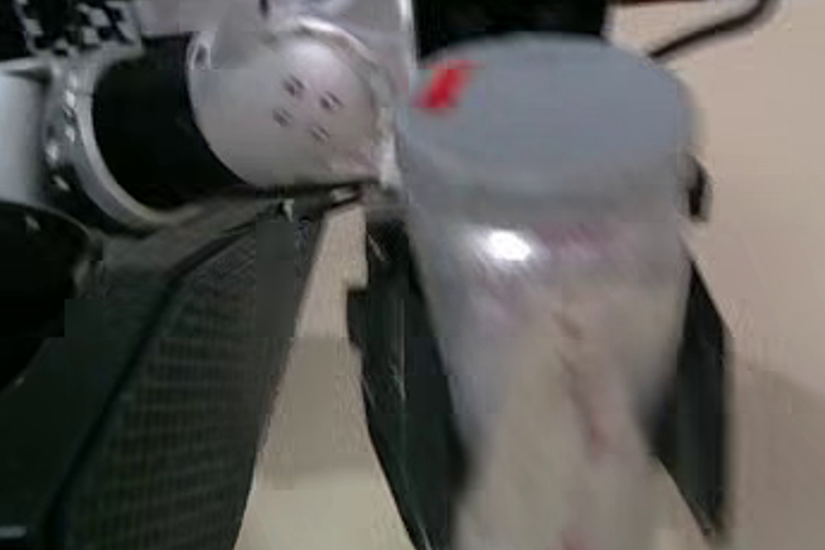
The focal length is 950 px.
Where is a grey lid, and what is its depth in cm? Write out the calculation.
Location: (548, 115)
Opposite edges: (398, 115), (692, 115)
Size in pixels = 692 − 398 = 294 px
Physical size ≈ 4.8 cm
Depth = focal length × physical size ÷ size in pixels = 950 × 4.8 ÷ 294 = 15.5 cm
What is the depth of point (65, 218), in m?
0.32
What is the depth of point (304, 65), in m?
0.28
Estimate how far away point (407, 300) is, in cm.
17.7
